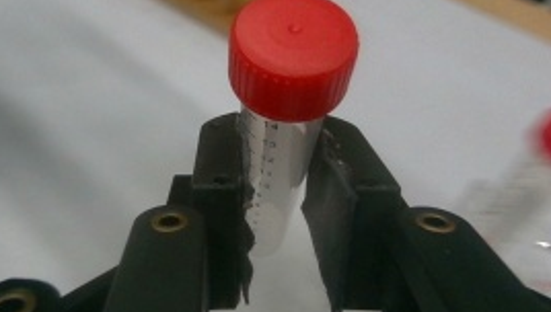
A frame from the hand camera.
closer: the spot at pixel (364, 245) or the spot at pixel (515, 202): the spot at pixel (364, 245)
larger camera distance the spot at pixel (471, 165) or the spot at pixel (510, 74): the spot at pixel (510, 74)
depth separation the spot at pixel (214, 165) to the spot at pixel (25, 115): 20.2 centimetres
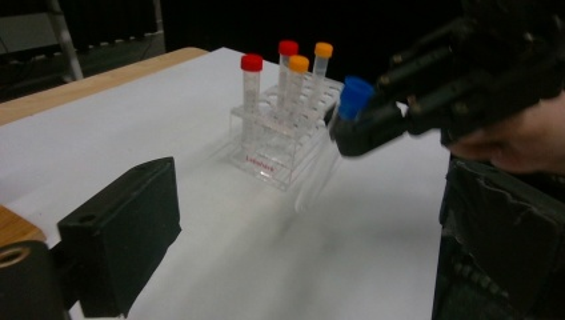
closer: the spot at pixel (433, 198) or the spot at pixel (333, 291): the spot at pixel (333, 291)
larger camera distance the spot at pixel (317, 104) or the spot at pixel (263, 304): the spot at pixel (317, 104)
